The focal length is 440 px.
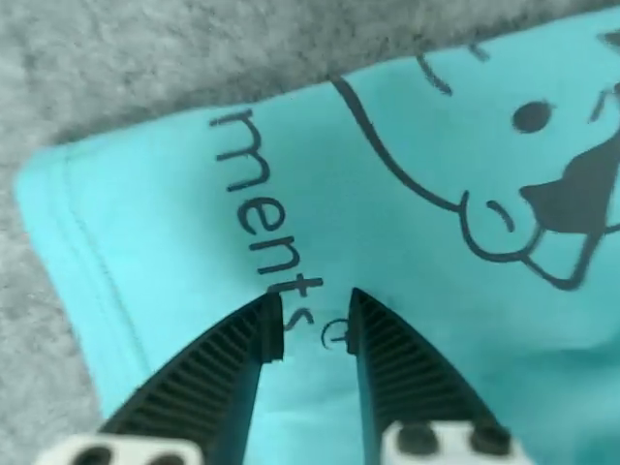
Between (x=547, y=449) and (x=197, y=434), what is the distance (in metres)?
0.109

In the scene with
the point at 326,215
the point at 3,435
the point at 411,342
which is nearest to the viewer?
the point at 411,342

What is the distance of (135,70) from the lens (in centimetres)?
13.6

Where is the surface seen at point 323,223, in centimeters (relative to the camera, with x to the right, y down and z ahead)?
(0.4, -0.3, 12.7)

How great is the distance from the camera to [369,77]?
0.119 metres

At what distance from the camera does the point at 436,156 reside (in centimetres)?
12.2

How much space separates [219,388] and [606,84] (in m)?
0.122

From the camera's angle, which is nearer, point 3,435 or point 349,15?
point 349,15

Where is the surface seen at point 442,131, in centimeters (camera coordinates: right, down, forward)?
(3.7, -2.8, 12.0)

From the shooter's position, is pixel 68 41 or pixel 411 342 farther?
pixel 68 41

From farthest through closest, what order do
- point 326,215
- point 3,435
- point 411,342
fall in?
point 3,435 → point 326,215 → point 411,342

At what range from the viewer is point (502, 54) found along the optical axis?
11.6cm

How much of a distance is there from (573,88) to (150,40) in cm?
12.1

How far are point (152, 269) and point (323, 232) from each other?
5.3 centimetres

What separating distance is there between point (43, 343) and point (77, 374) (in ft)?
0.053

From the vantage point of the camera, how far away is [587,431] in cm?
12.9

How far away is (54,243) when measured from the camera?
0.137m

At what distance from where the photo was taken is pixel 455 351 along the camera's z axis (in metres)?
0.132

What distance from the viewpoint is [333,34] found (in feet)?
0.432

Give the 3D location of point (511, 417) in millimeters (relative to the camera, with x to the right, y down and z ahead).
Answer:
(61, 54, 131)

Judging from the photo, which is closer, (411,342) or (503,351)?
(411,342)

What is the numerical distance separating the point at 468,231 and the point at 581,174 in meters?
0.033

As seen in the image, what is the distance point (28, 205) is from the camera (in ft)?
0.436
